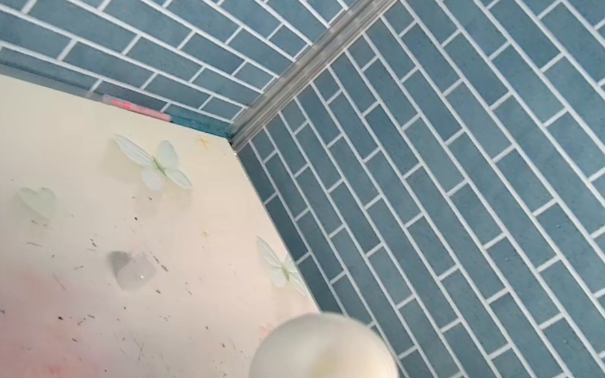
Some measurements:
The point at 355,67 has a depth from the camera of seventy-five centimetres.
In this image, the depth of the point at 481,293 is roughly sixty-four centimetres.
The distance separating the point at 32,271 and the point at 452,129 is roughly fifty-seven centimetres.
